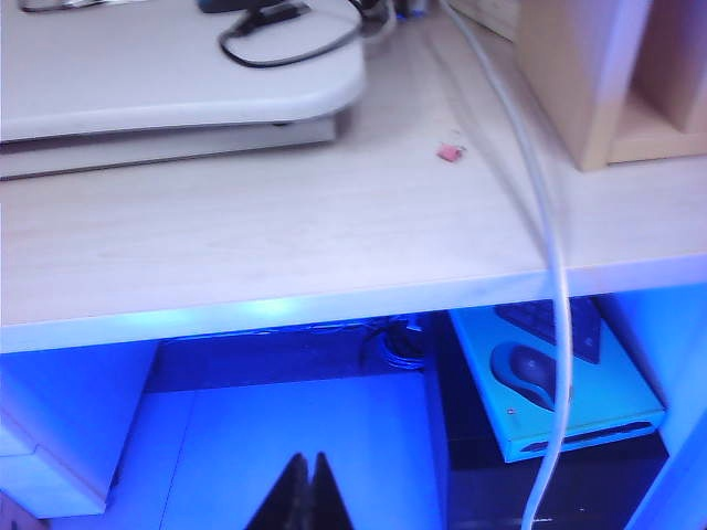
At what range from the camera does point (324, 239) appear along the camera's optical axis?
0.32 meters

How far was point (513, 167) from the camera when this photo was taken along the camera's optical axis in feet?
1.16

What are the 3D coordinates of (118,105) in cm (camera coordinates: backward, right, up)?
(-36.9, -17.6, 11.5)

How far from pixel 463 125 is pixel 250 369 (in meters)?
0.81

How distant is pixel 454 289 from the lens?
11.21 inches

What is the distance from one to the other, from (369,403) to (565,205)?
0.73 meters

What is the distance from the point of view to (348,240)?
12.51 inches

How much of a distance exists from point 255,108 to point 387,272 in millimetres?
154

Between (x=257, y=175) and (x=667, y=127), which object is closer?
(x=667, y=127)

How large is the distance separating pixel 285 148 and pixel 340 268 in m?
0.15

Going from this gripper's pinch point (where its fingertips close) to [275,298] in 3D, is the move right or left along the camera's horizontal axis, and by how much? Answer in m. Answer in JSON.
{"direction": "left", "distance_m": 0.039}

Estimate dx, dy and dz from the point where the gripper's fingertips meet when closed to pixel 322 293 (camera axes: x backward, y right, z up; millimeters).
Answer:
(-191, -13, 20)

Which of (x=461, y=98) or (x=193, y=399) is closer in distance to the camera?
(x=461, y=98)

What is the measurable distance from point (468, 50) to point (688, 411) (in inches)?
15.79

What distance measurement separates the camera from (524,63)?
45.0 cm

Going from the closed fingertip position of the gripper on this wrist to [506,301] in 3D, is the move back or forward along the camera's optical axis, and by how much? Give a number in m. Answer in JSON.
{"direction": "forward", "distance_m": 0.194}

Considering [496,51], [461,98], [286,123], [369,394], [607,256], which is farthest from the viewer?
[369,394]

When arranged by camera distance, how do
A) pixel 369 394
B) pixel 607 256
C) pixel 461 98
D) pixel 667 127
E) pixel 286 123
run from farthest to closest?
pixel 369 394 > pixel 461 98 > pixel 286 123 > pixel 667 127 > pixel 607 256

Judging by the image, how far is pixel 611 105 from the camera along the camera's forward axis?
0.30 meters

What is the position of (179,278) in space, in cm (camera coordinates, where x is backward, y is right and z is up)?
(-30.9, -11.0, -0.9)

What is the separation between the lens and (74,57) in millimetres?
460

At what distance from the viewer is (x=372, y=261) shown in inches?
11.85

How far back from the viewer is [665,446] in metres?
0.50

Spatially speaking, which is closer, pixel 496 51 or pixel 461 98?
pixel 461 98

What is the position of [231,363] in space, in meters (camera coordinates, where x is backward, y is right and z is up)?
(-1.087, -0.277, -0.217)

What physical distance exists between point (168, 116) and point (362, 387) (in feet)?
2.44

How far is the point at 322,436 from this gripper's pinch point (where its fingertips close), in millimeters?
882
